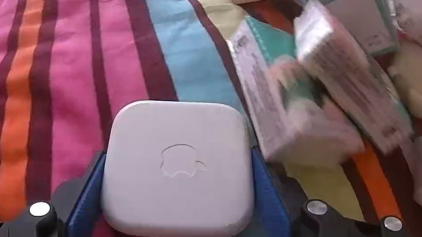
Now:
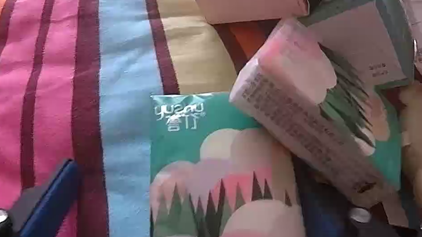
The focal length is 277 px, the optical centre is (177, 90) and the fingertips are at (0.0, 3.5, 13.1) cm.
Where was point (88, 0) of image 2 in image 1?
out of view
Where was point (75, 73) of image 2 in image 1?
[135, 38]
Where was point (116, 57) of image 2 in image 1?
[168, 26]
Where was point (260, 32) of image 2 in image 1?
[274, 8]
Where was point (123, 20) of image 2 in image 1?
out of view
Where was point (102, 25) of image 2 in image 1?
[149, 3]
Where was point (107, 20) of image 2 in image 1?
[152, 0]
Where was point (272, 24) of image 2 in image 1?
[284, 1]
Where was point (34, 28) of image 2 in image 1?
[83, 6]
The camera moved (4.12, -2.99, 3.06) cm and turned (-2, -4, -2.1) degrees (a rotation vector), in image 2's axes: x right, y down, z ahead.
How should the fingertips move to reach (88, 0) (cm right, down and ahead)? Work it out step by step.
Same point in image 1: out of view, so can't triangulate
Estimated depth ≈ 17.4 cm
Right of the camera ≈ -6.0 cm
Down from the camera ≈ -6.1 cm
From the fingertips = (right, down, depth) − fingertips = (-6.0, -6.1, 17.4) − (0.0, 3.5, 13.1) = (-6.0, -9.6, 4.3) cm
Between the fingers? no
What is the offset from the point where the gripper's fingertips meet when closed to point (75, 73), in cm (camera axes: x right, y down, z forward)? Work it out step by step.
Same point in image 1: (135, 38)
Lens distortion: small
Corrected for the turn = (135, 38) rotated by (2, 4, 2.1) degrees = (156, 27)
Disparity in x = 156 − 75 = 81 px
Pixels from centre = 156 − 177 = -21 px
Depth = (focal length × move right − pixels from centre × move ahead) ÷ disparity = (277 × 4.12 − (-21) × 3.06) ÷ 81 = (1141.24 − (-64.26)) ÷ 81 = 1205.5 ÷ 81 = 14.9 cm
Right of the camera ≈ -5.7 cm
Down from the camera ≈ -1.0 cm
From the fingertips = (right, down, depth) − fingertips = (-5.7, -1.0, 14.9) − (0.0, 3.5, 13.1) = (-5.7, -4.5, 1.8) cm
Between the fingers? no
